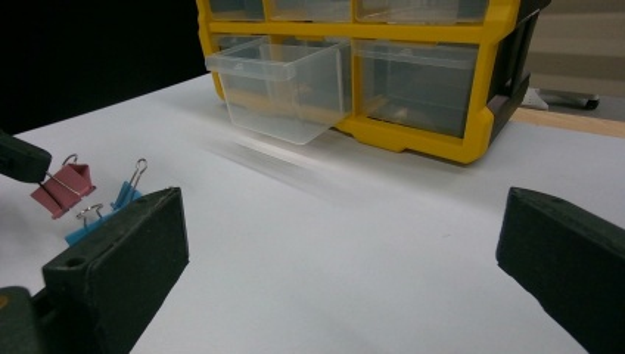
> For this image, is the camera closer to the surface at (369, 220) or not, when compared with the surface at (469, 280)?
No
> Which of the pink clip near (62, 189) or the surface at (355, 77) is the shorter distance from the camera?
pink clip near (62, 189)
> I'd like to know the distance between the surface at (580, 186) and the pink clip near (62, 189). Answer in cm. Number only.
41.0
> The surface at (156, 96) is it farther from camera than the surface at (438, 137)?
Yes
> Guess how far the surface at (325, 338) is from the lens. Answer in cm. Number only.
17.1
> From the camera, how far is the surface at (580, 186) (cm)? Number only.
25.9
> how far apart the surface at (369, 220) and the surface at (325, 338)
Answer in cm. Number only.
10.0
> Tell me how far it is between the surface at (438, 137) and the surface at (156, 96). Answer in cm. Number only.
50.5
